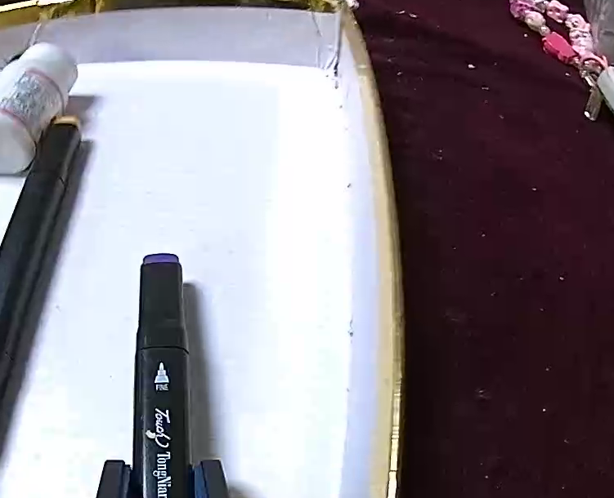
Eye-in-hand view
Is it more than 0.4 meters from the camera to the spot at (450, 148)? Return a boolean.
False

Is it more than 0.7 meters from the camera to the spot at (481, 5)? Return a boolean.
False

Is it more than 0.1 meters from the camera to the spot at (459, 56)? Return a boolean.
True

